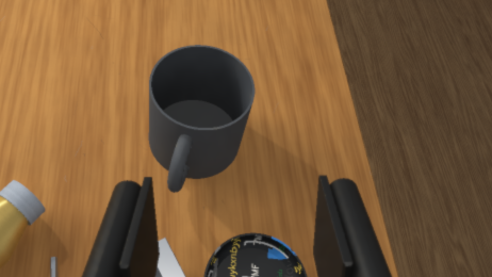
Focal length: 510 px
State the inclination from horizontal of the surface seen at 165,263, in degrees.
~0 degrees.
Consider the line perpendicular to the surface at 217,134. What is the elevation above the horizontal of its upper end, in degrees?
~0 degrees.
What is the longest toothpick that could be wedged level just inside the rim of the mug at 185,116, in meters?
~0.071 metres.
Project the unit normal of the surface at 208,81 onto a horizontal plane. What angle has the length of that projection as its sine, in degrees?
~90 degrees.
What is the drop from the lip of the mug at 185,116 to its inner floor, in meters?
~0.069 metres.
